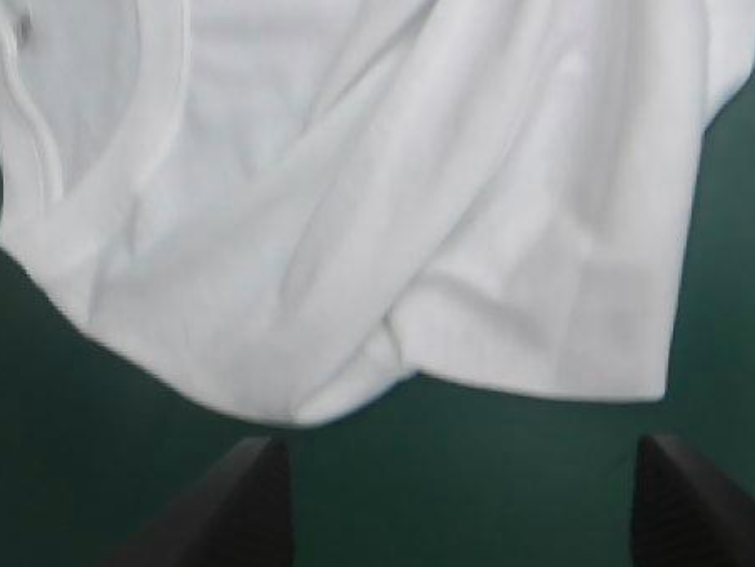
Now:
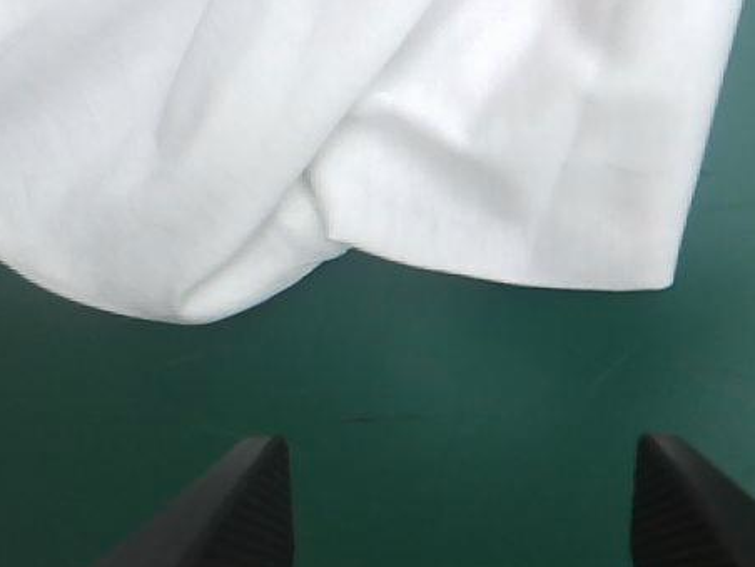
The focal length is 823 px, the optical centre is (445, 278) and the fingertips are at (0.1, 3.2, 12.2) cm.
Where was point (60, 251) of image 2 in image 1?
[209, 373]
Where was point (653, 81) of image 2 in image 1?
[635, 251]
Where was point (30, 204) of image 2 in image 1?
[188, 341]
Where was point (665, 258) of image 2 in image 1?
[657, 376]
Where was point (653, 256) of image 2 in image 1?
[647, 374]
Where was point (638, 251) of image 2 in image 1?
[635, 371]
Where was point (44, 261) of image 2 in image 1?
[197, 380]
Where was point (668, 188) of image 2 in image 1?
[652, 326]
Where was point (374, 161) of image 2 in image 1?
[435, 309]
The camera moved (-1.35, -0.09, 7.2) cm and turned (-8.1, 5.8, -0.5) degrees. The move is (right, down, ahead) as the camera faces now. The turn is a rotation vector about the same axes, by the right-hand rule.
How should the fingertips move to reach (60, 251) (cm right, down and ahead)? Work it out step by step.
In image 1: (209, 373)
Lens distortion: small
Without the rotation = (209, 373) rotated by (8.1, -5.8, 0.5) degrees = (117, 255)
Disparity in x = 117 - 60 = 57 px
Pixels from centre = 117 - 445 = -328 px
Depth = (focal length * move right - pixels from centre * move ahead) / disparity = (823 * (-1.35) - (-328) * 7.2) / 57 = (-1111.05 - (-2361.6)) / 57 = 1250.55 / 57 = 21.9 cm
Right of the camera = (x - centre x) * depth / focal length = (60 - 445) * 21.9 / 823 = -10.2 cm
Down from the camera = (y - centre y) * depth / focal length = (251 - 278) * 21.9 / 823 = -0.7 cm
Offset = (right, down, depth) - fingertips = (-10.2, -0.7, 21.9) - (0.1, 3.2, 12.2) = (-10.3, -3.9, 9.7) cm
If I closed now, would that point be between the fingertips? no
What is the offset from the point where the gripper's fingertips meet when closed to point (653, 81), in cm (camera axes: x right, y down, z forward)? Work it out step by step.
In image 1: (635, 251)
Lens distortion: small
Without the rotation = (635, 251) rotated by (8.1, -5.8, 0.5) degrees = (552, 136)
Disparity in x = 552 - 653 = -101 px
Pixels from centre = 552 - 445 = 107 px
Depth = (focal length * move right - pixels from centre * move ahead) / disparity = (823 * (-1.35) - 107 * 7.2) / (-101) = (-1111.05 - 770.4) / (-101) = -1881.45 / (-101) = 18.6 cm
Right of the camera = (x - centre x) * depth / focal length = (653 - 445) * 18.6 / 823 = 4.7 cm
Down from the camera = (y - centre y) * depth / focal length = (81 - 278) * 18.6 / 823 = -4.5 cm
Offset = (right, down, depth) - fingertips = (4.7, -4.5, 18.6) - (0.1, 3.2, 12.2) = (4.6, -7.7, 6.4) cm
If I closed now, would that point be between the fingertips? no
